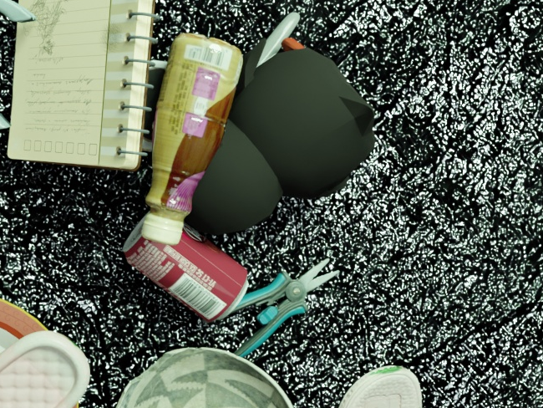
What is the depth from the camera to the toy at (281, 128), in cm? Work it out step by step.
Edge pixels: (305, 48), (238, 232)
True size parallel to the image plane ~ 17.6 cm
Size in the image = sqrt((305 - 238)**2 + (232 - 48)**2) = 196 px
Focal length ~ 770 px
Distance = focal length * true size / size in the image = 770 * 17.6 / 196 = 69.1 cm
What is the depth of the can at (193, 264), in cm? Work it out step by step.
Edge pixels: (134, 227), (238, 303)
True size parallel to the image plane ~ 12.2 cm
Size in the image = sqrt((238 - 134)**2 + (303 - 227)**2) = 129 px
Distance = focal length * true size / size in the image = 770 * 12.2 / 129 = 72.8 cm
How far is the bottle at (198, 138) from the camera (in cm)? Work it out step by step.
Edge pixels: (213, 38), (159, 243)
True size parallel to the image plane ~ 17.2 cm
Size in the image = sqrt((213 - 159)**2 + (243 - 38)**2) = 212 px
Distance = focal length * true size / size in the image = 770 * 17.2 / 212 = 62.5 cm
